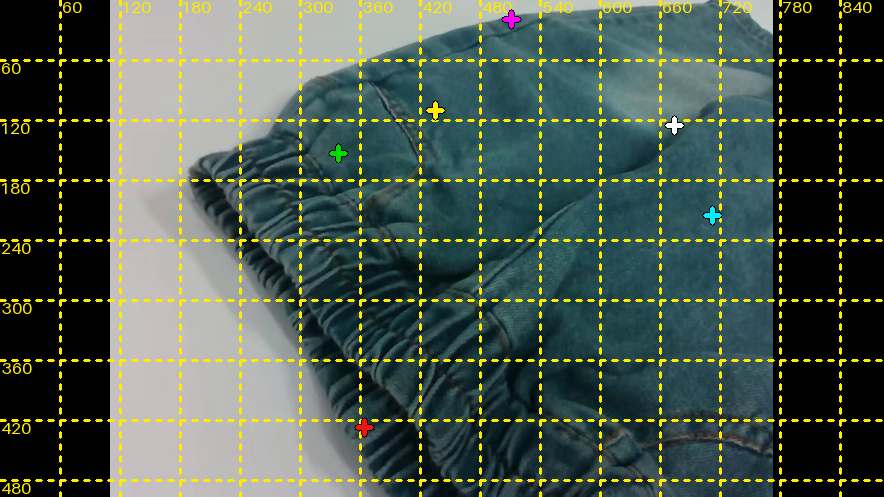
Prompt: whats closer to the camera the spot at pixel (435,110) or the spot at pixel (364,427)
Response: The spot at pixel (364,427).

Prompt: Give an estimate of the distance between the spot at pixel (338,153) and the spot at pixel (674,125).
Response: 20.9 centimeters.

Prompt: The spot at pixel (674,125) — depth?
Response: 39.0 centimeters.

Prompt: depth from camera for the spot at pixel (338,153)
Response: 32.1 centimeters.

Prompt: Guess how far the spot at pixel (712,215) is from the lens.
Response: 32.1 centimeters.

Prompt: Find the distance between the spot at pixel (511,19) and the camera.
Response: 43.6 centimeters.

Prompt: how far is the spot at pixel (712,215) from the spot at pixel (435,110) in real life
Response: 15.6 centimeters.

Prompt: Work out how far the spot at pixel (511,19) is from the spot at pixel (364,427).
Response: 30.7 centimeters.

